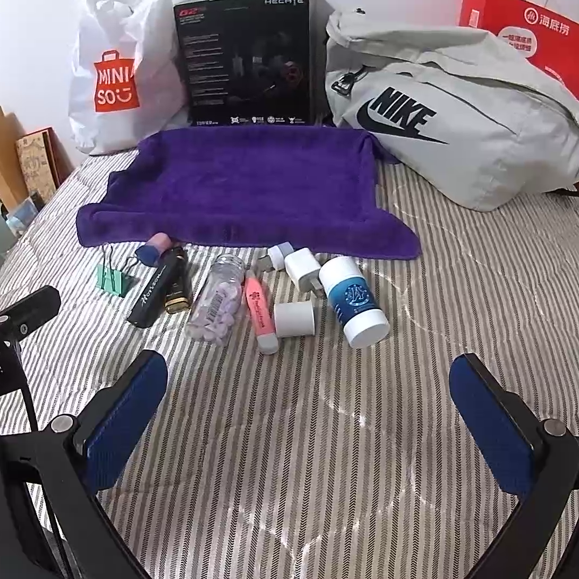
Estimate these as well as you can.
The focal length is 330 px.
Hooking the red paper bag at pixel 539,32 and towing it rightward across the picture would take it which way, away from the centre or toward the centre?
Away from the centre.
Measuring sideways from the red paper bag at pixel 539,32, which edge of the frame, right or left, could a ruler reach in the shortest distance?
Right.
